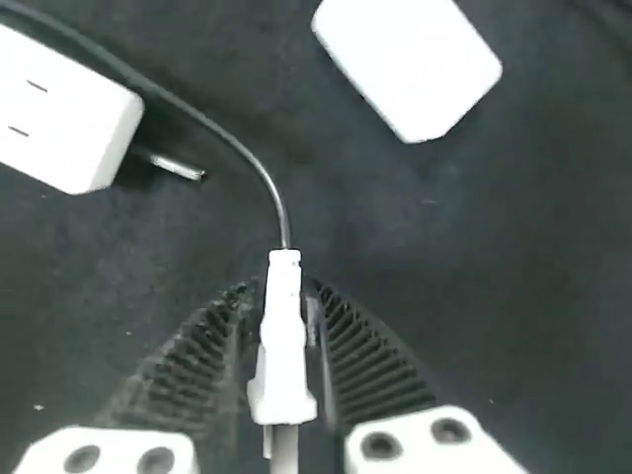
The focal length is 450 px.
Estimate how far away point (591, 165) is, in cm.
16.1
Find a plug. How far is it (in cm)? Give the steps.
Position in the image: (69, 120)
Opposite edges: (24, 173), (75, 61)
Span in pixels = sqrt((75 - 24)^2 + (173 - 61)^2) = 123 px
Real span: about 3.2 cm
Depth = focal length * real span / span in pixels = 450 * 3.2 / 123 = 11.7 cm
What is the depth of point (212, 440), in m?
0.080
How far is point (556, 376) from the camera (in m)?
0.170
